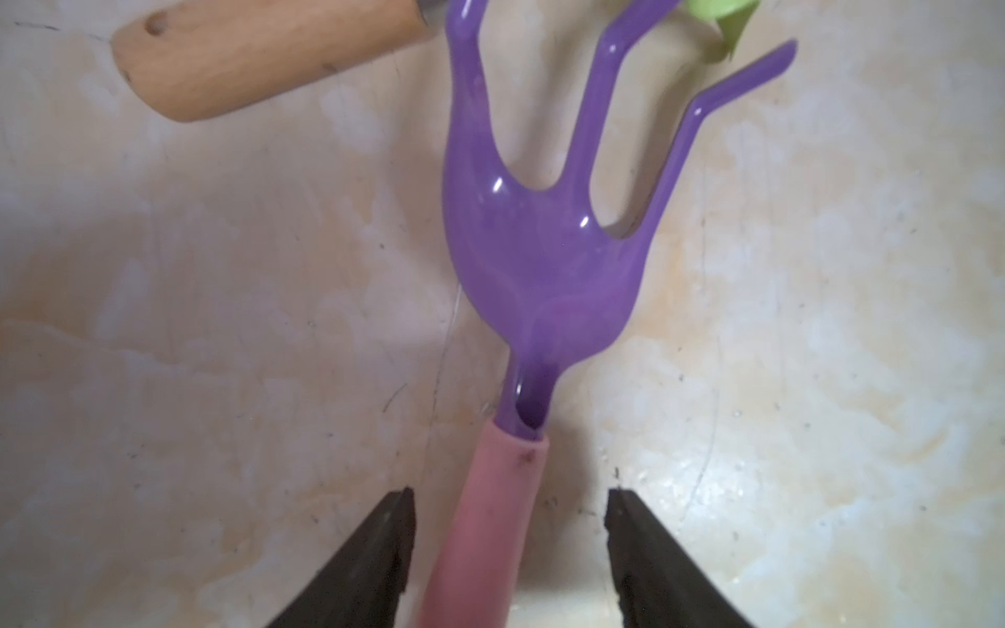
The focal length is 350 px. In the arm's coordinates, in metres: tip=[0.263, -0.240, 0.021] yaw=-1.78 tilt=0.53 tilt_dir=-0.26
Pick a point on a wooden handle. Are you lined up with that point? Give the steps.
Wooden handle: at (211, 55)
Going straight down, the gripper lands at: (508, 510)
Offset right in the picture ≈ -0.078 m
Offset up in the picture ≈ 0.112 m
Picture right, in the arm's axes = (cos(yaw), sin(yaw)) = (cos(-1.78), sin(-1.78)) = (-0.208, -0.978)
Picture up, in the arm's axes = (-sin(yaw), cos(yaw)) = (0.978, -0.208)
Move = offset right × picture right + offset up × picture up = -0.078 × (-0.208, -0.978) + 0.112 × (0.978, -0.208) = (0.126, 0.053) m
Target = tip + move = (0.263, -0.240) + (0.126, 0.053) = (0.389, -0.187) m
Length of the move = √(0.126² + 0.053²) = 0.137 m
Lined up (within 0.02 m)? 0.137 ≥ 0.02, so no
